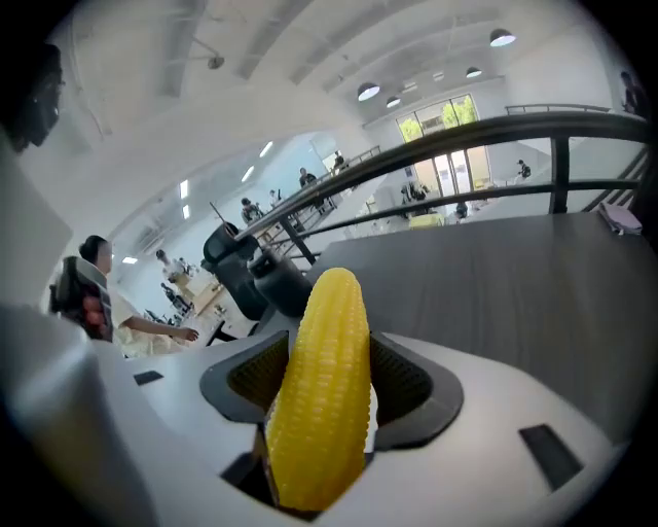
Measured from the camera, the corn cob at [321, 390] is seven centimetres away.
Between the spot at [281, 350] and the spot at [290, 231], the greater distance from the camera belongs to the spot at [290, 231].
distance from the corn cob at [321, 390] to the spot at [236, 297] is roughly one hundred fourteen centimetres
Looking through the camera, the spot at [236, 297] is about ninety-nine centimetres away.
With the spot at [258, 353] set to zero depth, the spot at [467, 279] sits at eighteen centimetres.
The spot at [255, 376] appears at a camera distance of seven centimetres.
